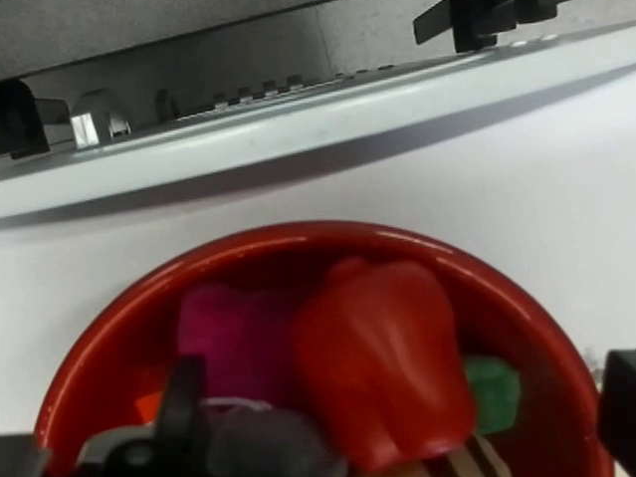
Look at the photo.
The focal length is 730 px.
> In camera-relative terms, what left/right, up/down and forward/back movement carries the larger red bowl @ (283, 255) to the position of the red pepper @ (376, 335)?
right by 2.1 cm / down by 2.0 cm / back by 2.6 cm
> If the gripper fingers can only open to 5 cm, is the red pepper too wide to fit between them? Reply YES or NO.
NO
